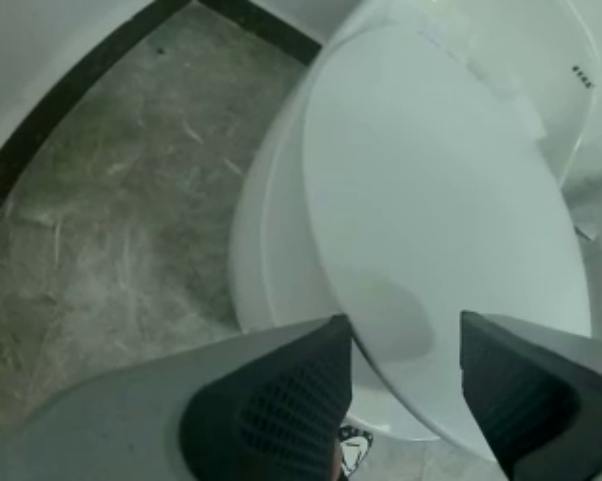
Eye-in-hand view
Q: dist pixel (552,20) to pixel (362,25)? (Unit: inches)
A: 11.5
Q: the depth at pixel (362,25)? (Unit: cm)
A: 26.6
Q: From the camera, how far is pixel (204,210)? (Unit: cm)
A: 62.4
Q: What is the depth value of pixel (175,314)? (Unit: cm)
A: 56.6
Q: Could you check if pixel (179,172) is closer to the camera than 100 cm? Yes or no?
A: Yes
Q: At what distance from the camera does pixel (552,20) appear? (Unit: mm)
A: 226
